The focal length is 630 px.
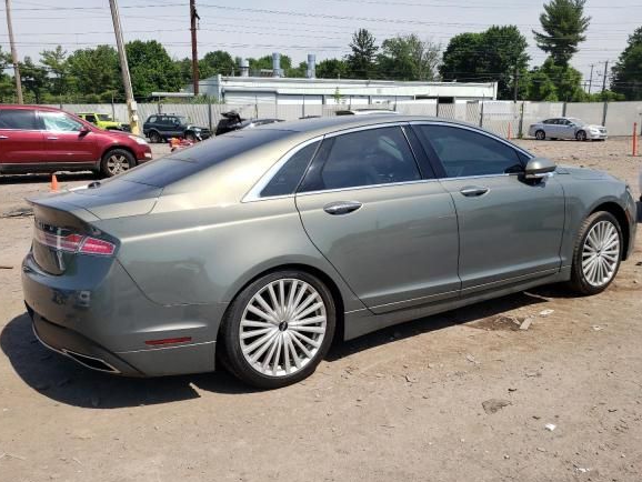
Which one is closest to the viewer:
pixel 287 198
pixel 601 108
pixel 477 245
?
pixel 287 198

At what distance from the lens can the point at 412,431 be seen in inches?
128

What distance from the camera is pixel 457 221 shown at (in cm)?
429

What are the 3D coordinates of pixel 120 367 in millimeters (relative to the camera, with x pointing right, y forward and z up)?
(-1063, 3334, -668)

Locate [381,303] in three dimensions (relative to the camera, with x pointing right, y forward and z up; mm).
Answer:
(390, 4046, -404)

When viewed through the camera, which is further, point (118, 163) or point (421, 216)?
point (118, 163)

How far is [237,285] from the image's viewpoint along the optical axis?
11.3 feet

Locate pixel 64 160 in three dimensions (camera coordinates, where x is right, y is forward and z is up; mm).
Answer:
(-5496, 13543, 1728)

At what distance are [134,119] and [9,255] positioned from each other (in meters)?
15.1

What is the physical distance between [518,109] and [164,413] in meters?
43.0

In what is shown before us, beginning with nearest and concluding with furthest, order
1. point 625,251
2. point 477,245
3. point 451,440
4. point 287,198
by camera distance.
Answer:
point 451,440 → point 287,198 → point 477,245 → point 625,251

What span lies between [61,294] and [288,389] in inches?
54.6

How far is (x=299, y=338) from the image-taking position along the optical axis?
12.4 feet

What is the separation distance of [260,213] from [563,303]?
2939mm

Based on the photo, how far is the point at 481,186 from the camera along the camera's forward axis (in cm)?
450

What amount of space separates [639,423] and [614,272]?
8.14 ft

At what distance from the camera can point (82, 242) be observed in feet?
10.9

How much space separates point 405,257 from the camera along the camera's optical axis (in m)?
4.09

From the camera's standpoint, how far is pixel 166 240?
3.32 metres

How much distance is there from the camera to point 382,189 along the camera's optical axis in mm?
4076

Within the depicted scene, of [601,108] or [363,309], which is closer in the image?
[363,309]

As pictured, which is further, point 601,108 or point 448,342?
point 601,108

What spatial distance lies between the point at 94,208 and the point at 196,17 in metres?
41.7
